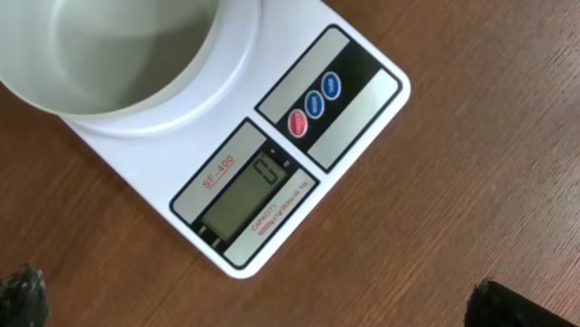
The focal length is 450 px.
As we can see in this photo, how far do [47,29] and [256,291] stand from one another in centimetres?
19.0

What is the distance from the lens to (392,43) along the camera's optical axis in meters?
0.279

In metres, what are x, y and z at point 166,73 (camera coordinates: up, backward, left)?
(0.048, -0.237, 0.066)

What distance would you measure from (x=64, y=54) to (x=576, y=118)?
296mm

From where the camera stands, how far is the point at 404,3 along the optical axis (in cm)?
28.1

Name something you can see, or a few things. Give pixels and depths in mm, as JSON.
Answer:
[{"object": "scale", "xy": [298, 156], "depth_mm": 256}, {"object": "bowl", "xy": [103, 10], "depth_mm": 243}]

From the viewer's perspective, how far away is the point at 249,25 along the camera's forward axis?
24.7 cm

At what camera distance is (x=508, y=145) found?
0.889 ft

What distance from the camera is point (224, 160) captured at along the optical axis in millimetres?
253

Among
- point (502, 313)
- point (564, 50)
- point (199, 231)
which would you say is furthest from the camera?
point (564, 50)

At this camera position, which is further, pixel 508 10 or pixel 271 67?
pixel 508 10

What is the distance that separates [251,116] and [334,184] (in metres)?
0.064

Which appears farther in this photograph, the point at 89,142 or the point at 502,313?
the point at 89,142

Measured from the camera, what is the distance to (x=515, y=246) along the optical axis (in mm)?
265

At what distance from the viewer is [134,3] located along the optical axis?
0.797 feet

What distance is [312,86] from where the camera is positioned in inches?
10.14

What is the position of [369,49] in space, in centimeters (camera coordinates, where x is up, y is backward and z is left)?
(6.6, -25.9, -4.5)

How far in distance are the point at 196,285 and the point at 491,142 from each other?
0.635 feet
